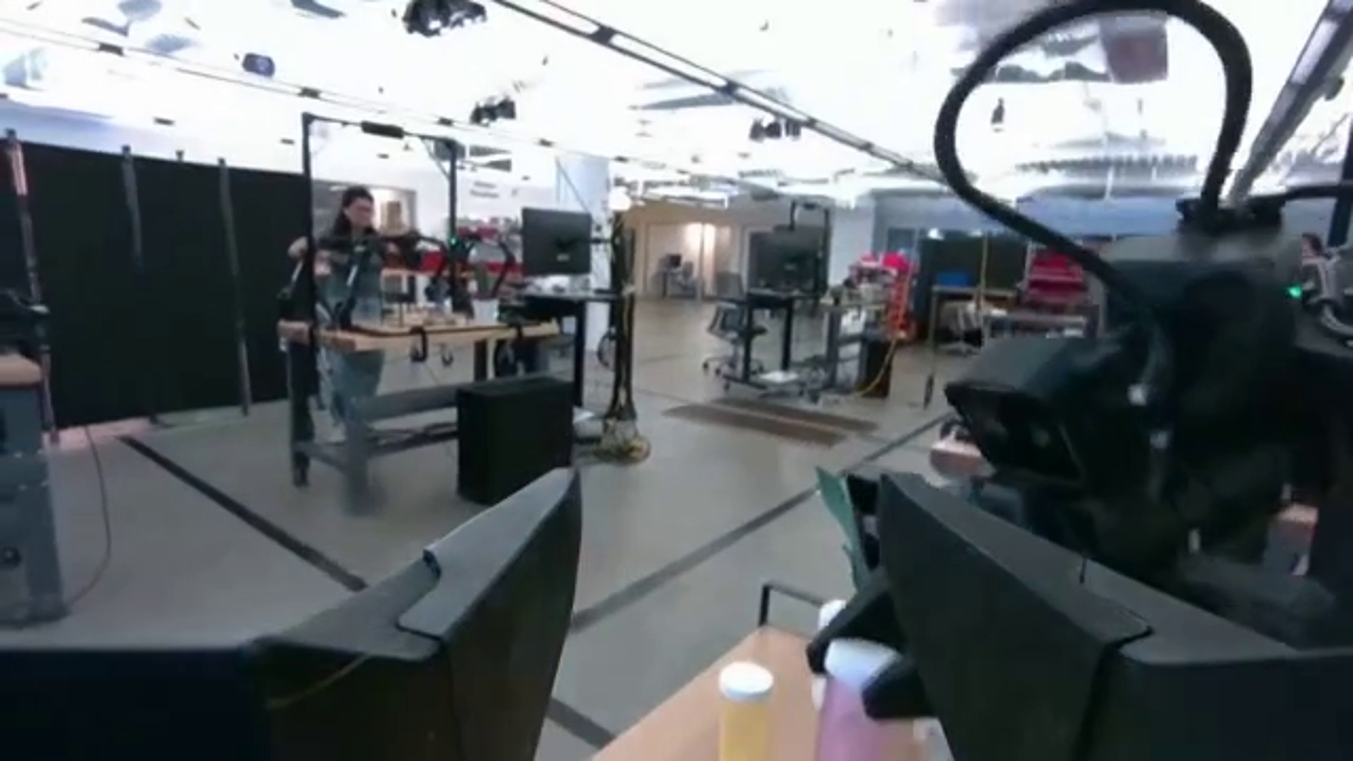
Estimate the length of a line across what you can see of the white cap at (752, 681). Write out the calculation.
Real size ~ 2.7 cm
Endpoints: (719, 681), (772, 681)
Size in the image = 772 - 719 = 53 px
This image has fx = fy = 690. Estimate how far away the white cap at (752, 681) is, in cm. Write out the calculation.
Distance = focal length * real size / size in the image = 690 * 2.7 / 53 = 35.2 cm
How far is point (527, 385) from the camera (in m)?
3.547
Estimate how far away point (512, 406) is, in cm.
340.2
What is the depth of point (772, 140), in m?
5.262
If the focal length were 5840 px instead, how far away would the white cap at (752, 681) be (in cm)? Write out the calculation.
Distance = focal length * real size / size in the image = 5840 * 2.7 / 53 = 297.5 cm
